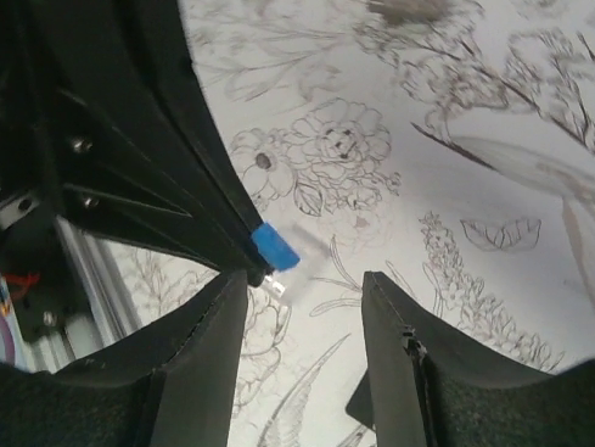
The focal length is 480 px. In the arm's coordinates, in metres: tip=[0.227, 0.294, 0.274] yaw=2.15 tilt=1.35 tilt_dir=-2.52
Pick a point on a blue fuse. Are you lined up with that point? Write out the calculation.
Blue fuse: at (275, 246)
Where the gripper would land if lowered vertically: (379, 393)
Offset right in the picture ≈ -0.012 m
Offset up in the picture ≈ 0.021 m
Picture right, in the arm's axes = (cos(yaw), sin(yaw)) = (cos(2.15), sin(2.15)) = (-0.547, 0.837)
Picture up, in the arm's axes = (-sin(yaw), cos(yaw)) = (-0.837, -0.547)
Move = offset right × picture right + offset up × picture up = -0.012 × (-0.547, 0.837) + 0.021 × (-0.837, -0.547) = (-0.011, -0.022) m
Target = tip + move = (0.227, 0.294) + (-0.011, -0.022) = (0.216, 0.272) m
Distance to move = √((-0.011)² + (-0.022)²) = 0.025 m
Lined up (within 0.02 m)? 0.025 ≥ 0.02, so no
